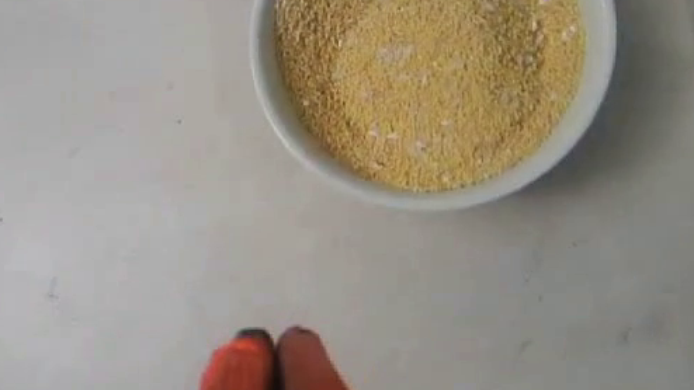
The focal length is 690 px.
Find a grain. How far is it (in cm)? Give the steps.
Pixel: (431, 37)
Edges: (281, 66), (580, 23)
Apparent size = sqrt((580 - 281)**2 + (66 - 23)**2) = 302 px
Physical size ~ 10.8 cm
Distance from the camera = focal length * physical size / apparent size = 690 * 10.8 / 302 = 24.7 cm
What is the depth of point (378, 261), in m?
0.29
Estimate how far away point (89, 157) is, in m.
0.32
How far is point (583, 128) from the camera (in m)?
0.24
